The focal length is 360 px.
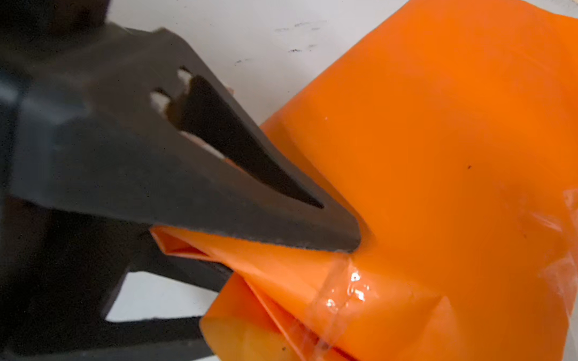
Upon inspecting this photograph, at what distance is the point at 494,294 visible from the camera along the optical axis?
11.1 centimetres

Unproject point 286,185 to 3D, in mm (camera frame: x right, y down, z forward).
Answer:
(1, 2, 121)

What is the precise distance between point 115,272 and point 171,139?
0.061 meters

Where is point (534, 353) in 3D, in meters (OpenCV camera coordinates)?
(0.084, 0.056, 0.102)

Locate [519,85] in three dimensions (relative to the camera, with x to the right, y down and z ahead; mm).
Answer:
(113, -45, 160)

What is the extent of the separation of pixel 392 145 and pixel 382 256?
0.159ft

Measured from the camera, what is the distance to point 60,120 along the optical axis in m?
0.074

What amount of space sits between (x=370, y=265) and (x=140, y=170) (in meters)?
0.071

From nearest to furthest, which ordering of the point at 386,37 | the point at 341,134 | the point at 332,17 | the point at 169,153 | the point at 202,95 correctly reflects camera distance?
the point at 169,153 → the point at 202,95 → the point at 341,134 → the point at 386,37 → the point at 332,17

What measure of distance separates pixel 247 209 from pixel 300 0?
28.4 cm

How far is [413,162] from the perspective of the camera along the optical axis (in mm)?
141

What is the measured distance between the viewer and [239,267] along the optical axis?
12.3 centimetres

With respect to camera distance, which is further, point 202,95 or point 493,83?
point 493,83

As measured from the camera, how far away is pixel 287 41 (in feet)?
1.005

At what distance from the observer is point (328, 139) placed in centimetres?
15.0

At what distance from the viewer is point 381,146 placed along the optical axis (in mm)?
146

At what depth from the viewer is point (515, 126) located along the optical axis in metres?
0.148

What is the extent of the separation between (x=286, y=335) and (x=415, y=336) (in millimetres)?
42

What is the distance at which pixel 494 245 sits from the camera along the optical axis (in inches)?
4.72

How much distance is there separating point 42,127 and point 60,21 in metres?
0.033

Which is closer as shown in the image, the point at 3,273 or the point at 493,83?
the point at 3,273

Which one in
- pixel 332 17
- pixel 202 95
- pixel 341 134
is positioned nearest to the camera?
pixel 202 95
